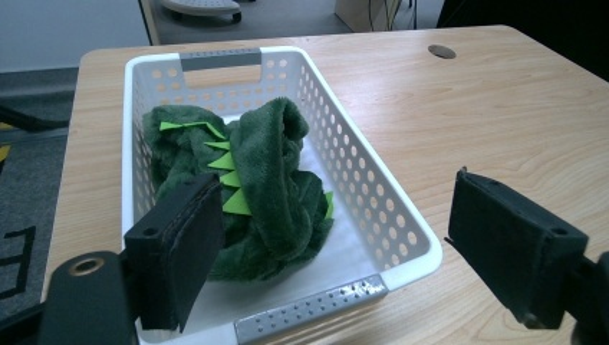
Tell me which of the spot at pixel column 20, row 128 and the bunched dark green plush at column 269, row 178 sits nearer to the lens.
the bunched dark green plush at column 269, row 178
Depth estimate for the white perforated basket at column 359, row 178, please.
10.0 inches
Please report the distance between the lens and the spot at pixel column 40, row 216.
34.8 inches
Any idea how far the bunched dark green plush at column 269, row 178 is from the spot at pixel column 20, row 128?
51.1 inches
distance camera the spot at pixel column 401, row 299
9.4 inches
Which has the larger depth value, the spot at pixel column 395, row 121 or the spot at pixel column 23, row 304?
the spot at pixel column 23, row 304
